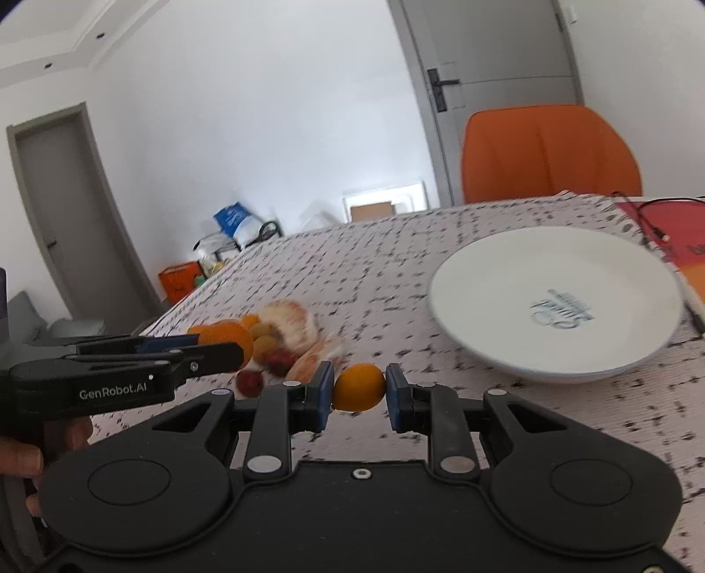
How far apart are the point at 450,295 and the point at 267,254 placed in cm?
41.0

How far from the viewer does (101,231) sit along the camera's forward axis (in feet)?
6.47

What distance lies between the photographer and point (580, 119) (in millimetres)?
602

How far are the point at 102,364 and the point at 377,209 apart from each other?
68.76 inches

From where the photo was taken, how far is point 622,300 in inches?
8.11

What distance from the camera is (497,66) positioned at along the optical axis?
4.073ft

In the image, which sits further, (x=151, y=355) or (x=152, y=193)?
(x=152, y=193)

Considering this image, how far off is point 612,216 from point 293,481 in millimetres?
470

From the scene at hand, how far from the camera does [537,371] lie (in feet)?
0.49

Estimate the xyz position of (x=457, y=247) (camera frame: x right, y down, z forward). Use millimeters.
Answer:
(113, -51, 380)

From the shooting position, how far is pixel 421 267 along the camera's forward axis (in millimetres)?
361

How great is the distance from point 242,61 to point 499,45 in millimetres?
1431

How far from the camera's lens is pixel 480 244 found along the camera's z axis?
298mm

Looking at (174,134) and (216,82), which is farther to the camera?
(174,134)

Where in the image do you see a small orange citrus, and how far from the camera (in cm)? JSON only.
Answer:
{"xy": [358, 387], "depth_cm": 11.8}

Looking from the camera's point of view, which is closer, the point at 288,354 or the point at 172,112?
the point at 288,354

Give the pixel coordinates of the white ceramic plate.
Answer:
(494, 353)

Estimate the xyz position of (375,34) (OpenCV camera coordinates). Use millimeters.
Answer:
(64, -1307, 1304)

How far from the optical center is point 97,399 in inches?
3.98
